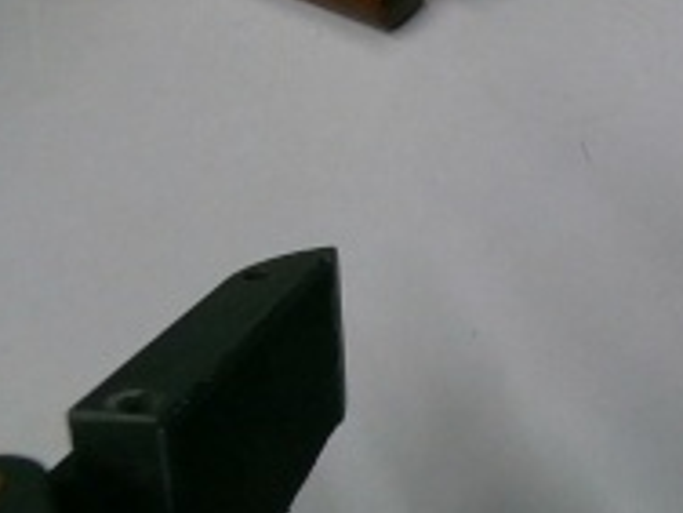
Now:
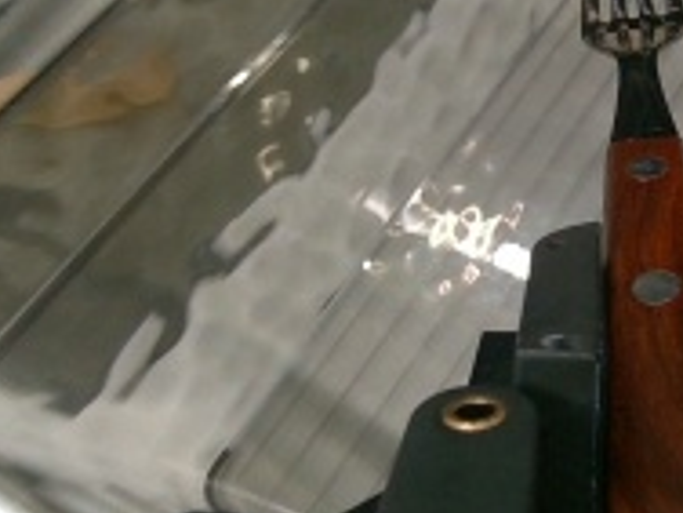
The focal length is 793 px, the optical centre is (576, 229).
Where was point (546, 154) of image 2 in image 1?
out of view
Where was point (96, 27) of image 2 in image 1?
out of view
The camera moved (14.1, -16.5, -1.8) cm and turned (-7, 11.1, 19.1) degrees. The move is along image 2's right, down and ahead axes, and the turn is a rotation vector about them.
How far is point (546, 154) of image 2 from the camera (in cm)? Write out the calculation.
In image 1: out of view, so can't triangulate
Estimated depth: about 22.4 cm
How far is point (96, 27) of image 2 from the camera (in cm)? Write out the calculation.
In image 1: out of view, so can't triangulate
Estimated depth: about 15.8 cm
